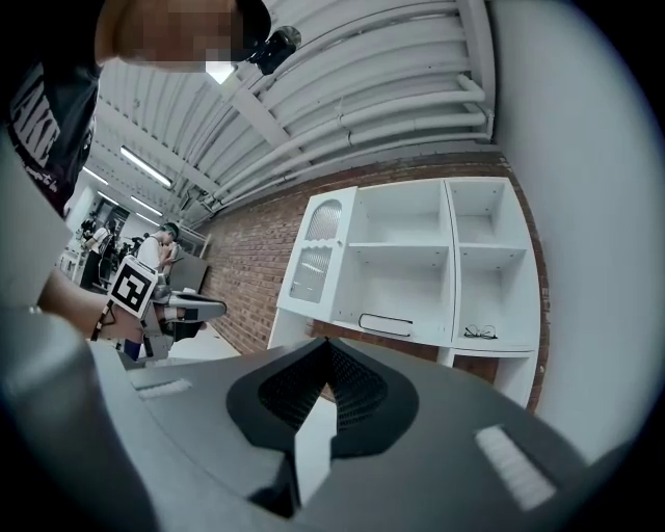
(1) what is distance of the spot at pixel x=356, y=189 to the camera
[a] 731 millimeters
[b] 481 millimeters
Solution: [a] 731 millimeters
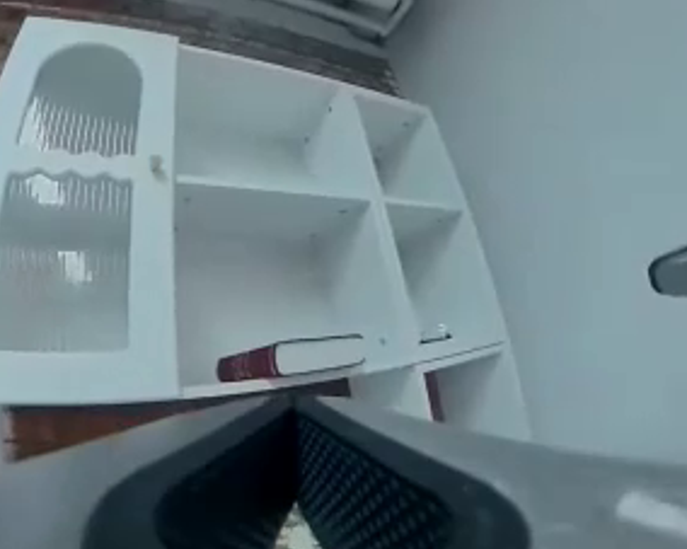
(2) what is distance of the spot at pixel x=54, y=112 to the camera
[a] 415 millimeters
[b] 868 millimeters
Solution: [a] 415 millimeters
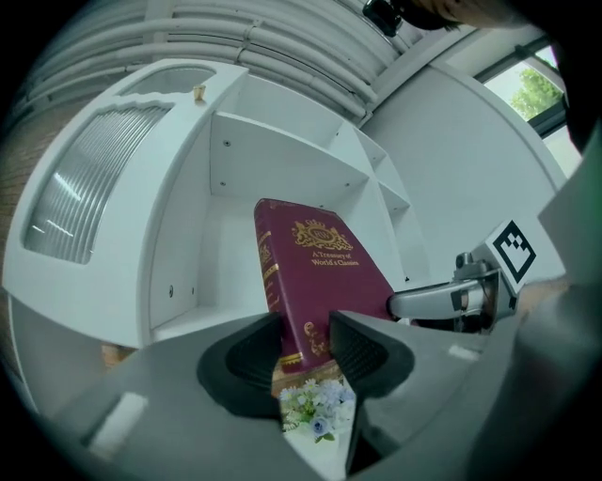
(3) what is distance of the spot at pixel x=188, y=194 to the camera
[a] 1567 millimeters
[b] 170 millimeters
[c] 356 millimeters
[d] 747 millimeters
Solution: [b] 170 millimeters
